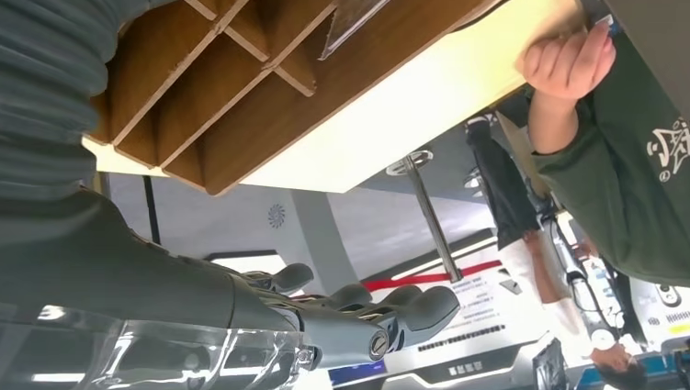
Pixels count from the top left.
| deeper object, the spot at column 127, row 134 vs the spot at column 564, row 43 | spot at column 564, row 43 |
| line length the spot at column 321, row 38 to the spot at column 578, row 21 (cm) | 37.2 |
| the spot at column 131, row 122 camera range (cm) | 19.4 |
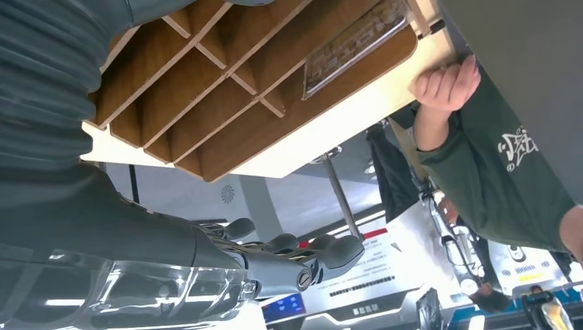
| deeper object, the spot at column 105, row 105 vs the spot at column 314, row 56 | spot at column 105, row 105 |
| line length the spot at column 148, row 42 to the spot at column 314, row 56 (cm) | 10.3 |
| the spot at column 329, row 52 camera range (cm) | 15.6 |
